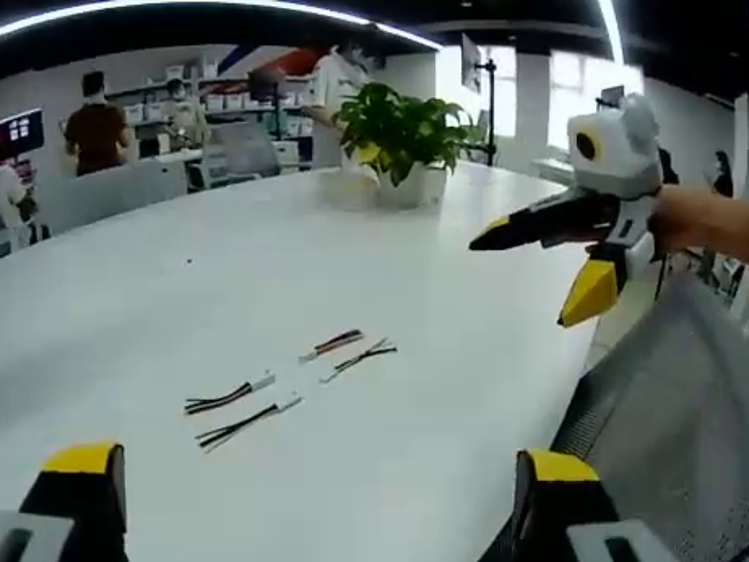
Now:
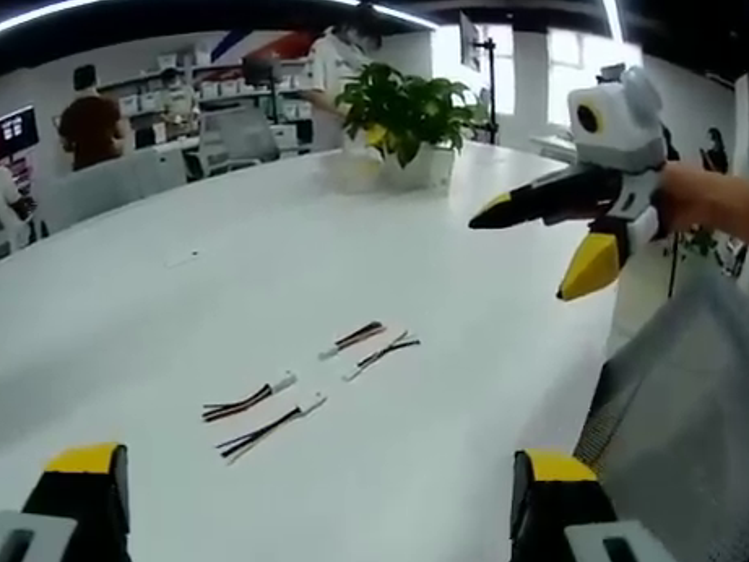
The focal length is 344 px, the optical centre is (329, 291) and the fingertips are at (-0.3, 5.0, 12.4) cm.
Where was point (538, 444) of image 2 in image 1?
[531, 446]
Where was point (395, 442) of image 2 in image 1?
[367, 441]
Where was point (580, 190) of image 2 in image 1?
[577, 214]
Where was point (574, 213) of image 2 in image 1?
[571, 236]
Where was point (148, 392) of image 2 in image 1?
[136, 387]
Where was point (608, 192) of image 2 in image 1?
[605, 217]
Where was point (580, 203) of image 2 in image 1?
[577, 227]
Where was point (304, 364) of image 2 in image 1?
[284, 365]
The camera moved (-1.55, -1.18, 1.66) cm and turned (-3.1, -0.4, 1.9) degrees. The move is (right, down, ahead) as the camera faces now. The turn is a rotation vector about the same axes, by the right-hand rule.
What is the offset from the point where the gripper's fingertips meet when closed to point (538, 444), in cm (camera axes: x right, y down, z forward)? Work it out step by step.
In image 1: (531, 446)
Lens distortion: too large to triangulate
Depth by eye ≈ 22.6 cm
Right of the camera ≈ 17.4 cm
Down from the camera ≈ 12.7 cm
From the fingertips = (right, down, depth) - fingertips = (17.4, 12.7, 22.6) - (-0.3, 5.0, 12.4) = (17.7, 7.7, 10.2) cm
Is that point where the fingertips would close? no
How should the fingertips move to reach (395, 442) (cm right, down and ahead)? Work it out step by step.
In image 1: (367, 441)
Lens distortion: small
Corrected for the turn = (367, 441) rotated by (3.1, 0.4, -1.9) degrees = (373, 418)
Disparity in y = 418 - 442 = -24 px
Pixels from centre = 418 - 291 = 127 px
Depth = (focal length · move down - pixels from centre · move ahead) / disparity = (344 · (-1.18) - 127 · 1.66) / (-24) = (-405.92 - 210.82) / (-24) = -616.74 / (-24) = 25.7 cm
Right of the camera ≈ 5.4 cm
Down from the camera ≈ 12.3 cm
From the fingertips = (right, down, depth) - fingertips = (5.4, 12.3, 25.7) - (-0.3, 5.0, 12.4) = (5.7, 7.3, 13.3) cm
Is that point where the fingertips would close? no
